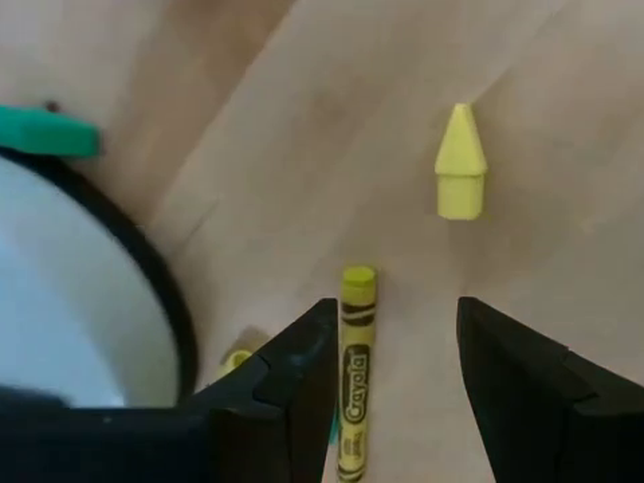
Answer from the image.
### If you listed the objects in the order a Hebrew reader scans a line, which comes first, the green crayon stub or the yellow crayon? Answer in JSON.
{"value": "the yellow crayon"}

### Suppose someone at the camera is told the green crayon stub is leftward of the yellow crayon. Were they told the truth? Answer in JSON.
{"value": "yes"}

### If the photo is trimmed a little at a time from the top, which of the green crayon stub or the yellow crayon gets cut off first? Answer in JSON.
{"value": "the green crayon stub"}

